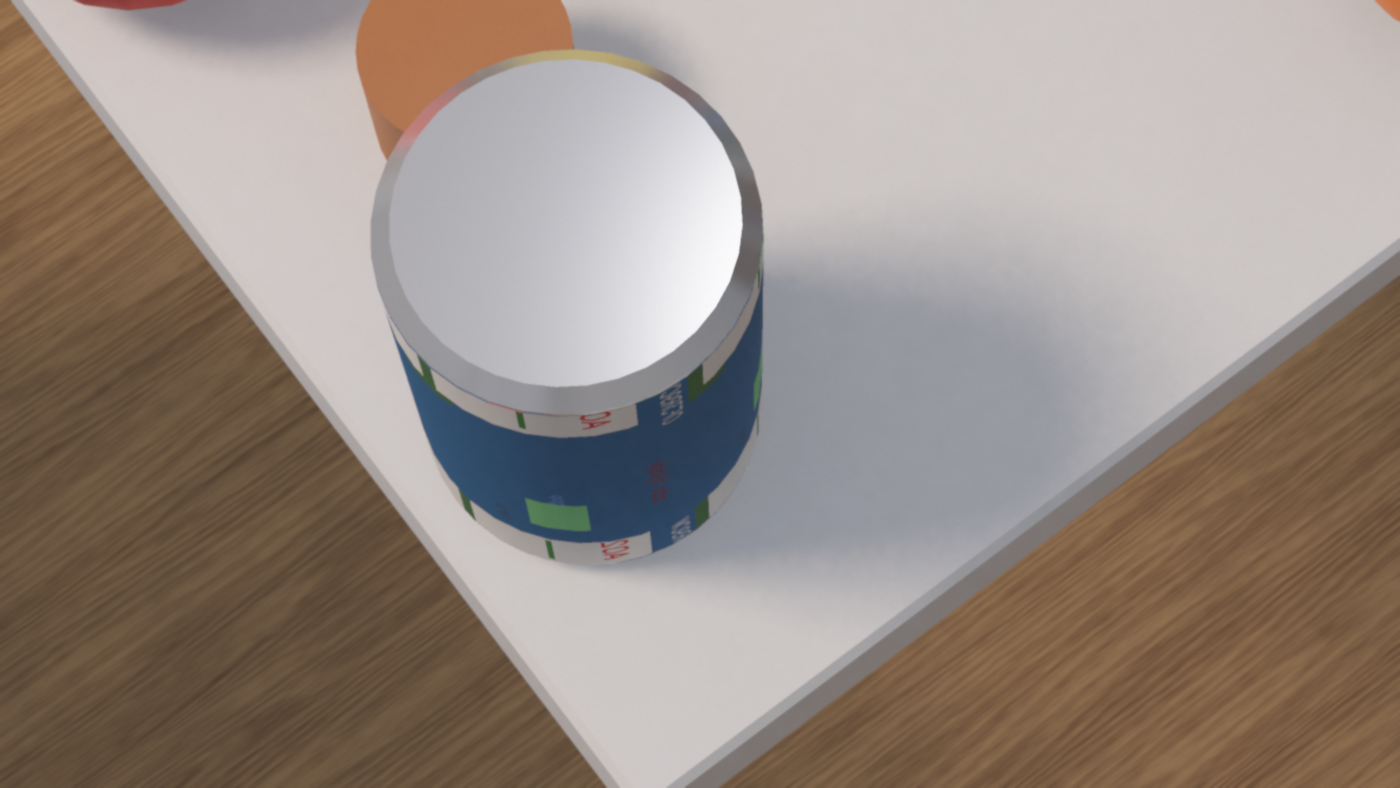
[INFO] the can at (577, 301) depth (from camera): 558 mm
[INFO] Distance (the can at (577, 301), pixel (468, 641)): 921 mm
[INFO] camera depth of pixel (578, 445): 572 mm
